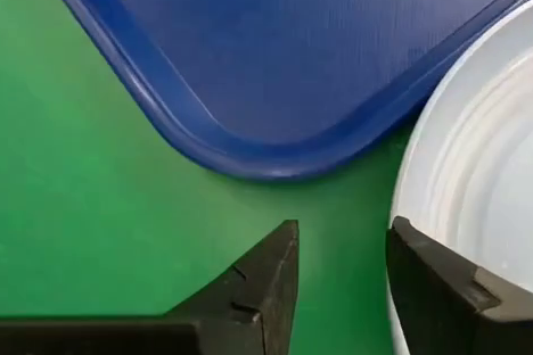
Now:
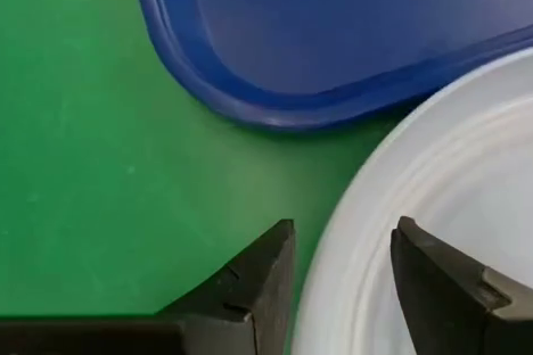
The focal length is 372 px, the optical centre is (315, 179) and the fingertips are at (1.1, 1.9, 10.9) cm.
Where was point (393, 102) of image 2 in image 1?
[403, 114]
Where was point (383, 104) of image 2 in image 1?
[394, 119]
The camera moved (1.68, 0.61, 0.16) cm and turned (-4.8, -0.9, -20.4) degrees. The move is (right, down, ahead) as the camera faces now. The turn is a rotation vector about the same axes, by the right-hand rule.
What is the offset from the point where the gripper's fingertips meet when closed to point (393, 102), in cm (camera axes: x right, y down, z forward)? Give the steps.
In image 1: (403, 114)
Lens distortion: small
With the camera's turn undone = (403, 114) rotated by (4.8, 0.9, 20.4) degrees = (433, 118)
Parallax in x = 433 - 393 = 40 px
Pixels from centre = 433 - 315 = 118 px
Depth = (focal length * move right - pixels from centre * move ahead) / parallax = (372 * 1.68 - 118 * 0.16) / 40 = (624.96 - 18.88) / 40 = 606.08 / 40 = 15.2 cm
Right of the camera = (x - centre x) * depth / focal length = (393 - 315) * 15.2 / 372 = 3.2 cm
Down from the camera = (y - centre y) * depth / focal length = (102 - 179) * 15.2 / 372 = -3.1 cm
Offset = (right, down, depth) - fingertips = (3.2, -3.1, 15.2) - (1.1, 1.9, 10.9) = (2.1, -5.0, 4.3) cm
Would the fingertips close on that exact spot? no
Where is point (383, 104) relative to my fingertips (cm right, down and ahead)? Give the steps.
In image 1: (394, 119)
Lens distortion: small
With the camera's turn undone = (394, 119) rotated by (4.8, 0.9, 20.4) degrees = (423, 120)
Parallax in x = 423 - 383 = 40 px
Pixels from centre = 423 - 315 = 108 px
Depth = (focal length * move right - pixels from centre * move ahead) / parallax = (372 * 1.68 - 108 * 0.16) / 40 = (624.96 - 17.28) / 40 = 607.68 / 40 = 15.2 cm
Right of the camera = (x - centre x) * depth / focal length = (383 - 315) * 15.2 / 372 = 2.8 cm
Down from the camera = (y - centre y) * depth / focal length = (104 - 179) * 15.2 / 372 = -3.1 cm
Offset = (right, down, depth) - fingertips = (2.8, -3.1, 15.2) - (1.1, 1.9, 10.9) = (1.7, -5.0, 4.3) cm
Would the fingertips close on that exact spot? no
